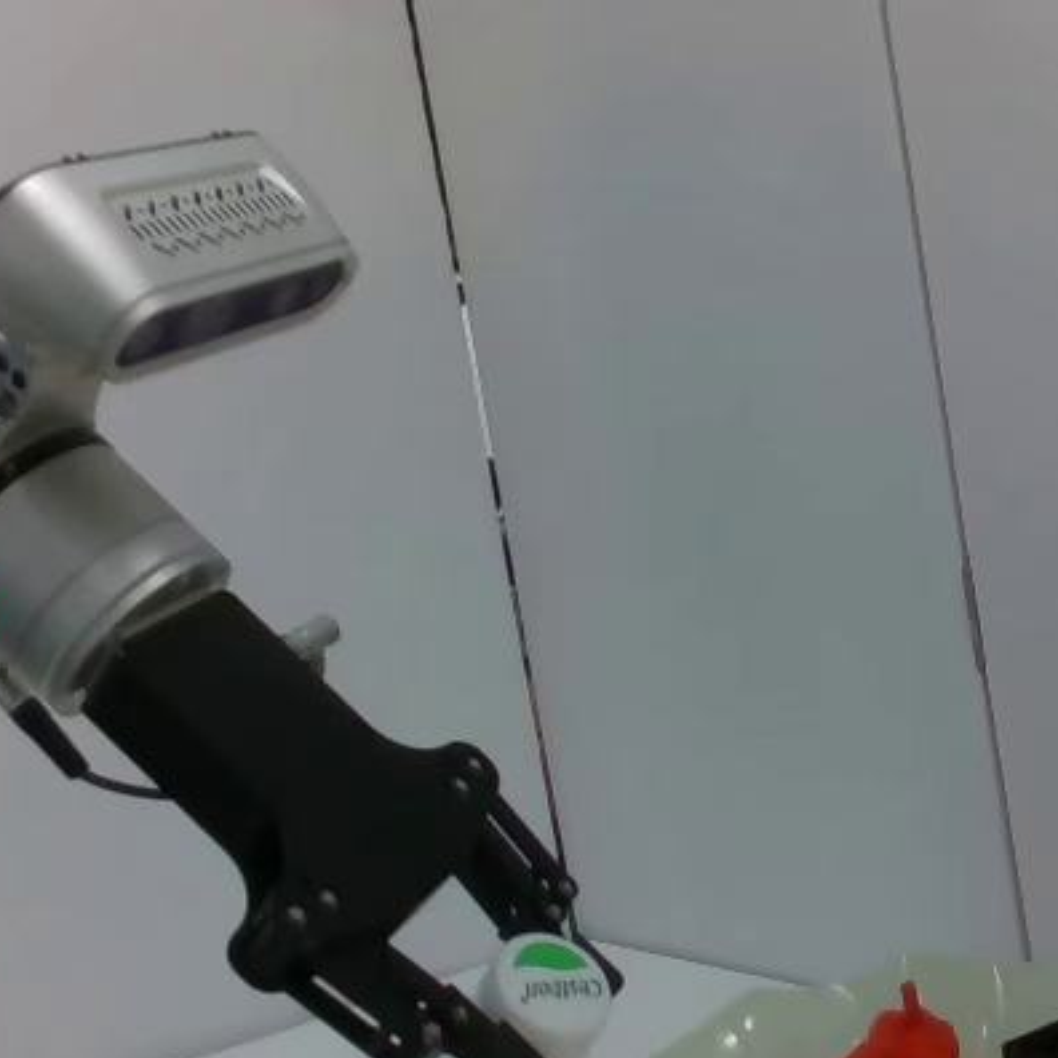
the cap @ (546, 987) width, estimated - 3.2 cm
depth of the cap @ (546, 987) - 42.1 cm
